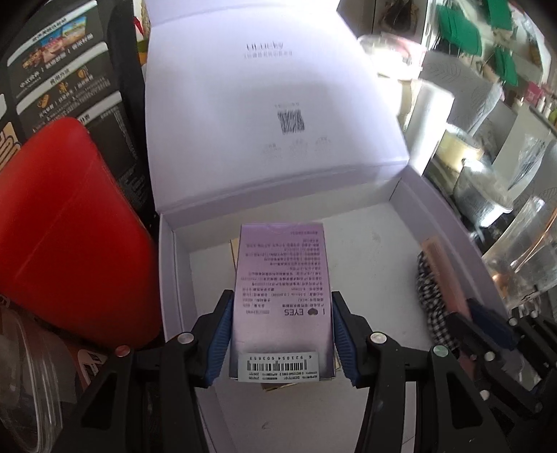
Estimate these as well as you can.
Ranking pixel (x=141, y=364) and the purple carton at (x=282, y=300) by depth, the farther comes out as the purple carton at (x=282, y=300).
The camera is separated from pixel (x=219, y=229) by 17.3cm.
A string stretched from pixel (x=356, y=117) to the purple carton at (x=282, y=300) would measure 16.0cm.
Given pixel (x=442, y=192) and pixel (x=352, y=207), the farther one from the lens is pixel (x=442, y=192).
Along the camera's viewing axis, pixel (x=217, y=410) is 10.2cm out.
Pixel (x=135, y=247) appears at a camera distance of 10.9cm.
In this image, the depth of pixel (x=356, y=117) is roughly 16.8cm.
From pixel (x=135, y=247) to pixel (x=352, y=207) it is 18.7cm.
